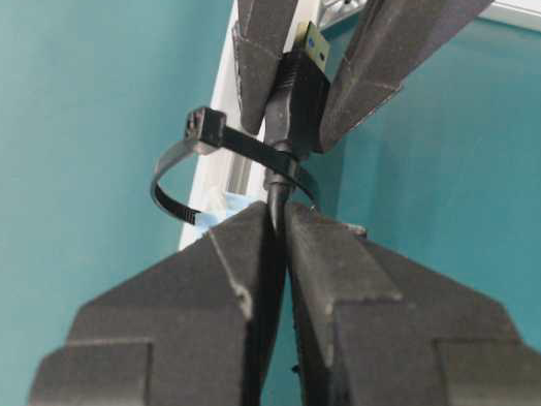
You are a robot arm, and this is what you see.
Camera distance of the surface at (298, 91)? Maybe 14.8 cm.
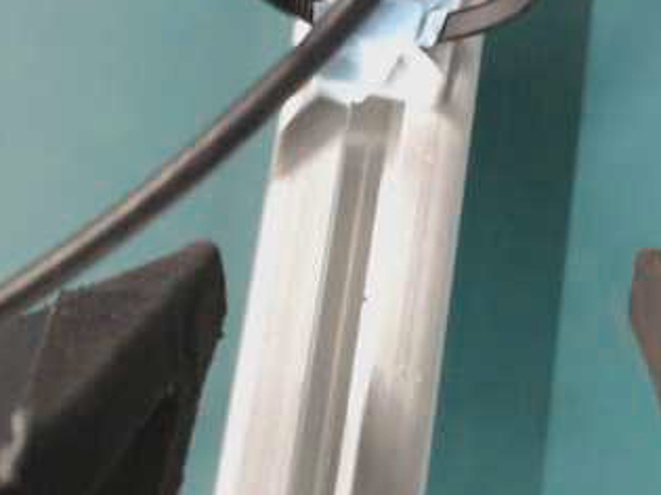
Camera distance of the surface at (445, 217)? Maybe 20.1 cm.
